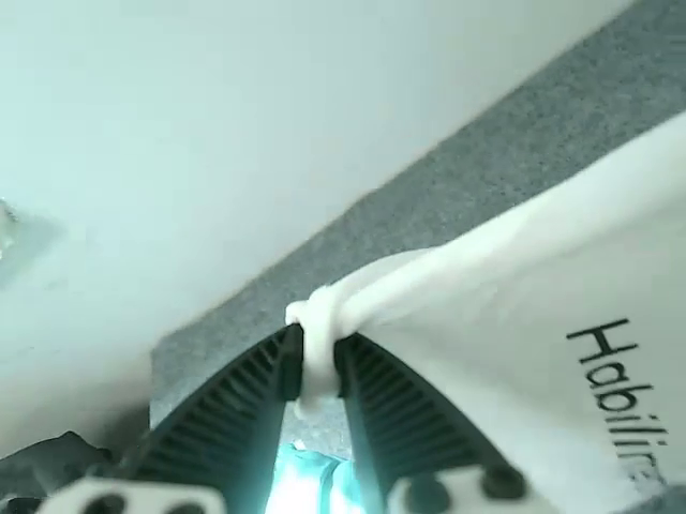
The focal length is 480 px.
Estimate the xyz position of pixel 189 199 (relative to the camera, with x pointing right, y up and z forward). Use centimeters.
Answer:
(-16.7, 6.4, 53.4)

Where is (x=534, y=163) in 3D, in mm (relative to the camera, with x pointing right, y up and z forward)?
(183, 90, 458)

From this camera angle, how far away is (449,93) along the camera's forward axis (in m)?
0.53

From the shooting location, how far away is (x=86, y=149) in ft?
1.49

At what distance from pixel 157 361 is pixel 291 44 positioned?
1.585ft

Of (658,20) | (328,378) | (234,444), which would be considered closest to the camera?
(234,444)

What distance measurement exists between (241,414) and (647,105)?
45.3cm

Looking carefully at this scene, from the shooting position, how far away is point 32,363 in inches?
25.65

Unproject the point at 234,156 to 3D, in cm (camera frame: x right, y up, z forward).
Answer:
(-11.3, 10.7, 51.1)

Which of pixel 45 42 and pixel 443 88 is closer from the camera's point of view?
pixel 45 42

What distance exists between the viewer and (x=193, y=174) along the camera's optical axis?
1.675 ft

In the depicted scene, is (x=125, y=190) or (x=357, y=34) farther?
(x=125, y=190)

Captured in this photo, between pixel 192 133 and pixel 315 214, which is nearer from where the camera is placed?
pixel 192 133

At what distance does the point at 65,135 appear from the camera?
0.44 m

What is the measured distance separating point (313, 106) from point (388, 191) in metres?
0.13

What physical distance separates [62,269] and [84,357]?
182 mm

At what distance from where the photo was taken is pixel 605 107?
0.44 meters

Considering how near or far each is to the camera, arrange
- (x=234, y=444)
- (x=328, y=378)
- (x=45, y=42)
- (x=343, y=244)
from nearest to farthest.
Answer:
(x=234, y=444), (x=328, y=378), (x=45, y=42), (x=343, y=244)

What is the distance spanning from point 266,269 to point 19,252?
274 millimetres

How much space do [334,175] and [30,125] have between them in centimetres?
30.2

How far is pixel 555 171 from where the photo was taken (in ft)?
1.44

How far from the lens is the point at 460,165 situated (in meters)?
0.52

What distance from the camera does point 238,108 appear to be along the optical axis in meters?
0.47
